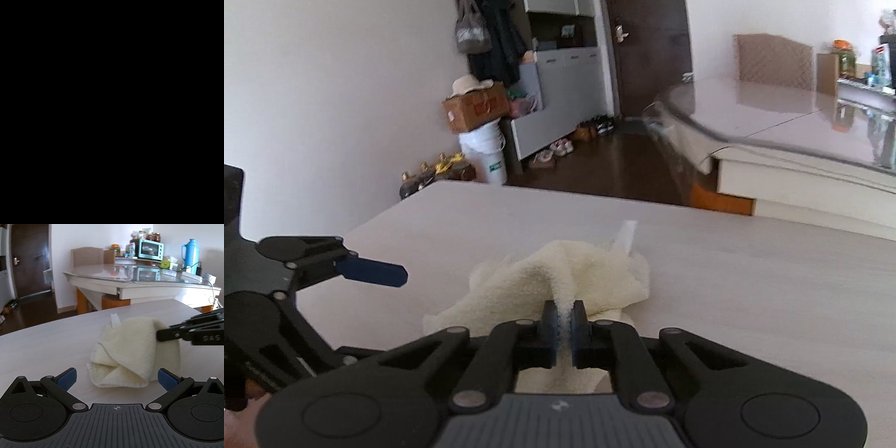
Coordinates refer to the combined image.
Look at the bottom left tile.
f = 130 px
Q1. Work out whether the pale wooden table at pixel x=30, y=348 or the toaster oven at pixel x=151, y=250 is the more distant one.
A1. the toaster oven

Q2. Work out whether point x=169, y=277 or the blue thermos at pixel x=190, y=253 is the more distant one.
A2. the blue thermos at pixel x=190, y=253

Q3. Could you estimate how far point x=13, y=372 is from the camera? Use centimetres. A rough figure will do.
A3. 20 centimetres

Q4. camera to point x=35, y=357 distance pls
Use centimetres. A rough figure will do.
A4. 24 centimetres

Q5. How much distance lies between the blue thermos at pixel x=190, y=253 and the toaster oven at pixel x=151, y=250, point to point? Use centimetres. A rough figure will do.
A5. 101 centimetres

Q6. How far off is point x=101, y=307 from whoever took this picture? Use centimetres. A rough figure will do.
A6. 51 centimetres

